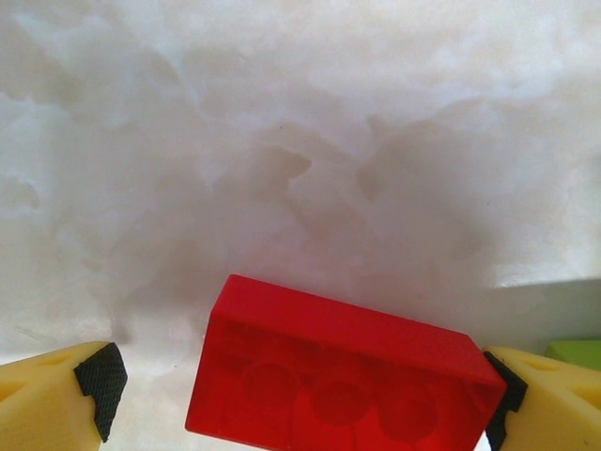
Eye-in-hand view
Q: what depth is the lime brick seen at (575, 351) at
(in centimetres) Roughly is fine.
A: 9 cm
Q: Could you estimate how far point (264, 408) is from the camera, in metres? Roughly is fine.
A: 0.08 m
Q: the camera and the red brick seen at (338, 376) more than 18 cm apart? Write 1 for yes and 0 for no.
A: 0
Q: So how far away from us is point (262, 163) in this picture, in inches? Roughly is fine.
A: 4 in
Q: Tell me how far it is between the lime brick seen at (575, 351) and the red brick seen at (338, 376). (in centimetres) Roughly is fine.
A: 6 cm
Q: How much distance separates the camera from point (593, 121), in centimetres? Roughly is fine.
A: 8 cm
